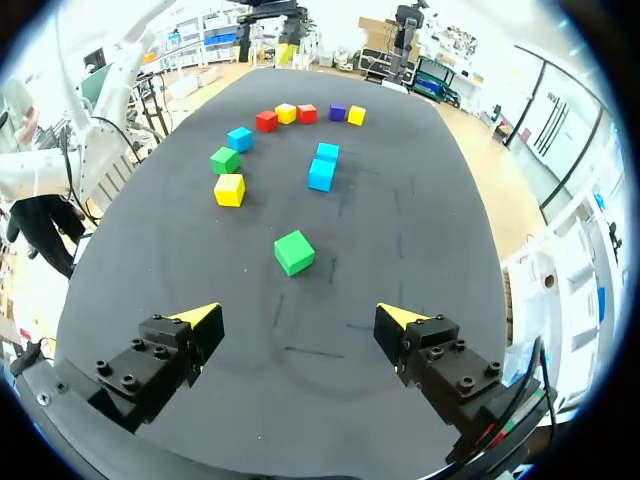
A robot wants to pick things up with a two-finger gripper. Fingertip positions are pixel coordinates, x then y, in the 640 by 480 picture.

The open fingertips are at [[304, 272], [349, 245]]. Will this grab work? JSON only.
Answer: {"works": false, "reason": "finger_hits_object"}

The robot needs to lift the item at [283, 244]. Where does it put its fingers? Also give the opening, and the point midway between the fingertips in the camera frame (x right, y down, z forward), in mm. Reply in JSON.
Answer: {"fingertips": [[272, 269], [313, 246]], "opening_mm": 52, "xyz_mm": [-13, 26, 225]}

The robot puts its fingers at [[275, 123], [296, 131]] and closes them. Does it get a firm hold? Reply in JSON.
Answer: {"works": false, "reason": "finger_hits_object"}

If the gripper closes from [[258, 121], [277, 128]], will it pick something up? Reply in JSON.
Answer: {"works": true}

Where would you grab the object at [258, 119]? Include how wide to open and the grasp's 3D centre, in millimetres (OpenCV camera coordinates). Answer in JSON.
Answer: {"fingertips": [[247, 124], [287, 128]], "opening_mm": 82, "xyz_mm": [-73, -202, 358]}

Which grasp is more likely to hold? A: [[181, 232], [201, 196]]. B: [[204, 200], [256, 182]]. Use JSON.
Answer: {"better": "B", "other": "misses"}

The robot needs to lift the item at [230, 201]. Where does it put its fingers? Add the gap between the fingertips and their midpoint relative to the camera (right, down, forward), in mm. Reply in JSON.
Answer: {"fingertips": [[213, 199], [248, 195]], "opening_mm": 48, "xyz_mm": [-97, -46, 262]}

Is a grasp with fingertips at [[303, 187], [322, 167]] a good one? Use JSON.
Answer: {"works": true}

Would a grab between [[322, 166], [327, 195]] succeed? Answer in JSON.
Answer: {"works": true}

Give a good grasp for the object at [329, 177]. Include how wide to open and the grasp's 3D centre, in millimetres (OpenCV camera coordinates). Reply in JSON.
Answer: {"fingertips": [[302, 176], [338, 183]], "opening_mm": 52, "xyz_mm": [21, -74, 288]}

